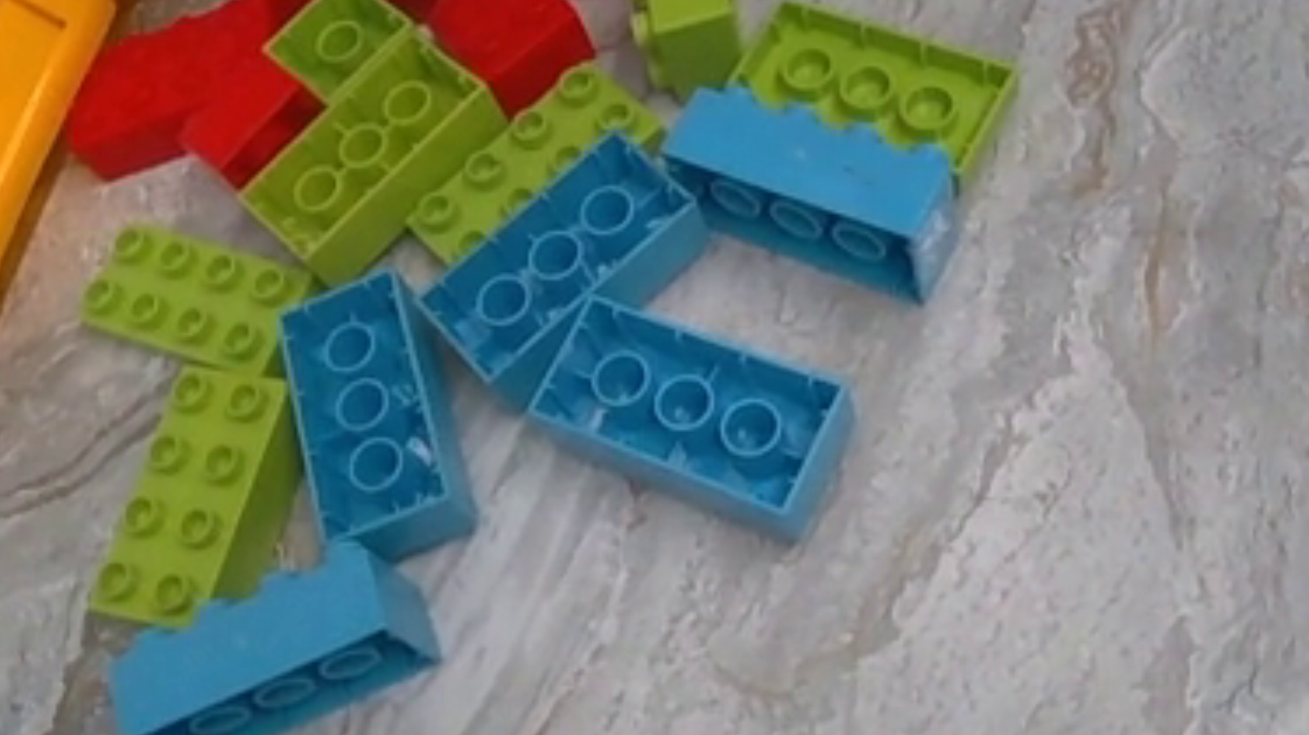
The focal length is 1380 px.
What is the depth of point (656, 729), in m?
0.292
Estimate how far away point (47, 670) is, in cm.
33.7
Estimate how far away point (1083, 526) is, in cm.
28.6
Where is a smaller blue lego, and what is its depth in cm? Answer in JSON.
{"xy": [327, 638], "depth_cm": 28.6}
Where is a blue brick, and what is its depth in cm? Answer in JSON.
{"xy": [708, 421], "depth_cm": 29.5}
